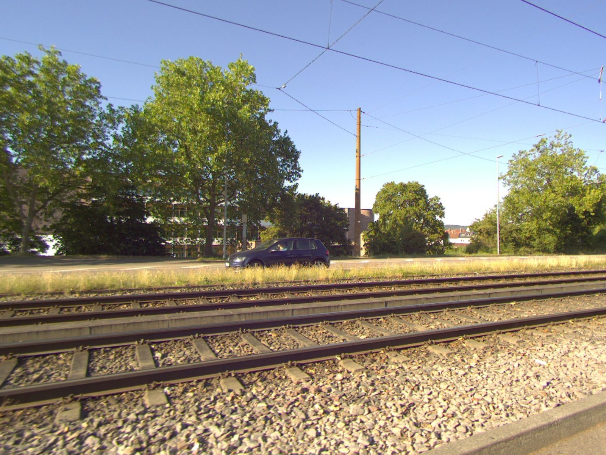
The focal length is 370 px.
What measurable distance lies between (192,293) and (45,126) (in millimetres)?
19465

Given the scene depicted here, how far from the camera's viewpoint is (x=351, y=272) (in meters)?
11.8

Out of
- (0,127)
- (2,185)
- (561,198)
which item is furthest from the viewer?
(561,198)

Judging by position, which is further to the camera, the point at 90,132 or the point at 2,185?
the point at 2,185

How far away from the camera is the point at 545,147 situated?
45.4 meters

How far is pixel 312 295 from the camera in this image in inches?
301

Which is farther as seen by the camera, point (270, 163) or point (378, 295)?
point (270, 163)

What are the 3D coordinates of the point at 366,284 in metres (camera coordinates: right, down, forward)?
(1.72, 1.48, 10.08)

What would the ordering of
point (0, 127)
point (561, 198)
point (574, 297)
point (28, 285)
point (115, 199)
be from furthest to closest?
point (561, 198) → point (115, 199) → point (0, 127) → point (574, 297) → point (28, 285)

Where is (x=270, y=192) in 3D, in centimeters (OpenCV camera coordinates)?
(-266, -277, 3041)

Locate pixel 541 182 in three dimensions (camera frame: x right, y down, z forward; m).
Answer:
(27.96, -5.05, 43.94)

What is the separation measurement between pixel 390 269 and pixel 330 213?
28.9 metres

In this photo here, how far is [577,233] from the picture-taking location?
5138 centimetres

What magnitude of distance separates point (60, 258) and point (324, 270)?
1715 centimetres

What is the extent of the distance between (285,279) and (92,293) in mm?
4826

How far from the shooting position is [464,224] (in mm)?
43190

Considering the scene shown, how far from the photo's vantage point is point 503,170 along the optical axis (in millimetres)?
47022

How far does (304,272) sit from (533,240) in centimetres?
4171

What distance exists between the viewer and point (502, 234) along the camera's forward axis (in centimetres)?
4074

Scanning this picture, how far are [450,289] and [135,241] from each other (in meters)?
23.8

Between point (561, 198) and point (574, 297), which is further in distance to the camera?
point (561, 198)

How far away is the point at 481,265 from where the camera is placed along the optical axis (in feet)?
48.4

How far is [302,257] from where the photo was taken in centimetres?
1449
